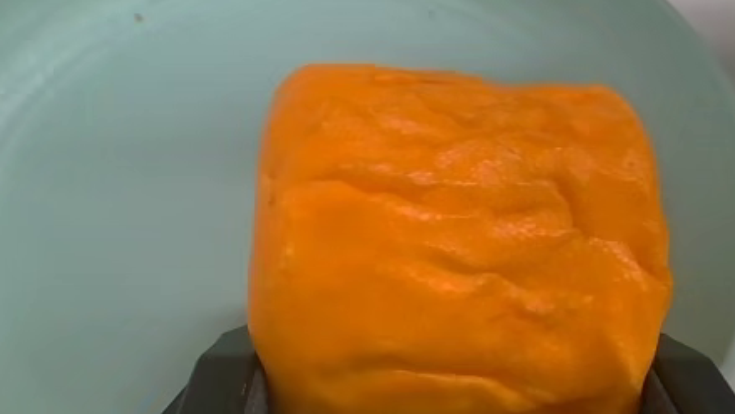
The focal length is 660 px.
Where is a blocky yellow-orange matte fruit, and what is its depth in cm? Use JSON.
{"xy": [459, 274], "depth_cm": 7.7}
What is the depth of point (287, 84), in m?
0.095
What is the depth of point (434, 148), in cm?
8.4
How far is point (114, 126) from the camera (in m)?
0.169
